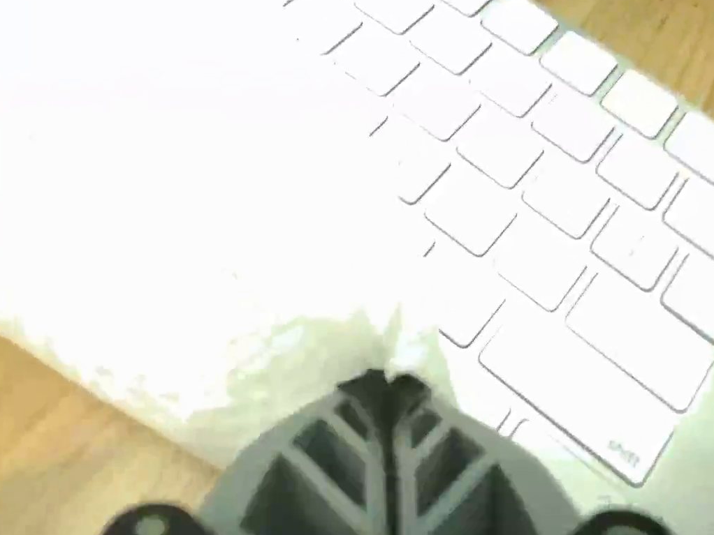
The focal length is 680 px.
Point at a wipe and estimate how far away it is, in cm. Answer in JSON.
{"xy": [119, 149], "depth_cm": 13.5}
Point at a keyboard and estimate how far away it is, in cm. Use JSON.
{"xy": [614, 149], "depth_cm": 16.3}
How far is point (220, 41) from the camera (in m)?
0.153
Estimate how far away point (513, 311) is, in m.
0.140
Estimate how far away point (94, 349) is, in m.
0.122
